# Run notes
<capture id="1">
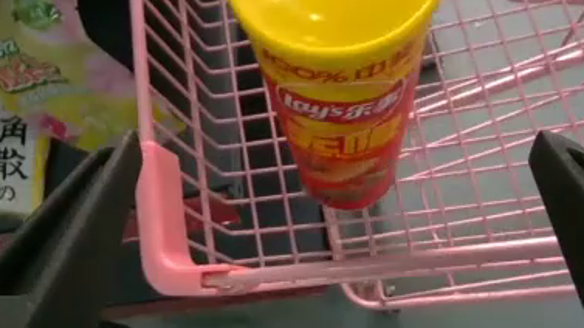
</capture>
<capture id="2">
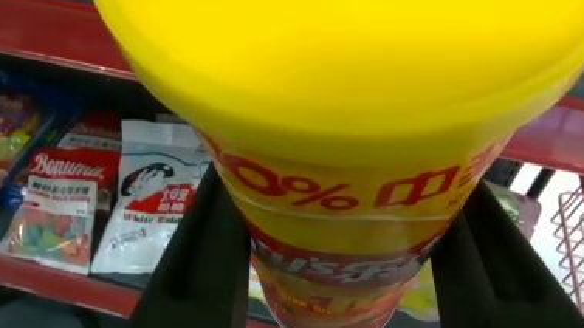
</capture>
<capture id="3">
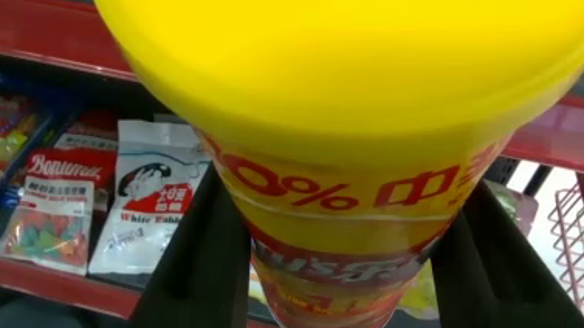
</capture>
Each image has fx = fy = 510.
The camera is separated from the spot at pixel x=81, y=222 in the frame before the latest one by 26.1 inches.
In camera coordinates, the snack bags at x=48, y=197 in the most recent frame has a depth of 26.6 inches.
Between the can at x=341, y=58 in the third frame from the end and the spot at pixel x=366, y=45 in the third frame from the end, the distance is 0.3 inches.
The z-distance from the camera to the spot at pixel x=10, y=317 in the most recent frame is 39.5 inches.
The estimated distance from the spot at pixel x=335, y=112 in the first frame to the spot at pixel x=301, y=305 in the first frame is 29.7 inches.
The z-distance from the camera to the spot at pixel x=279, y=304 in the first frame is 36.0 inches.
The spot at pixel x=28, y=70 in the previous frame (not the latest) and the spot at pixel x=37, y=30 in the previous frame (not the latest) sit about 22.4 inches from each other.
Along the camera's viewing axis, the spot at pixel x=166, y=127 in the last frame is 28.4 inches out.
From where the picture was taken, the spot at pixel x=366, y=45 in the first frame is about 6.3 inches away.
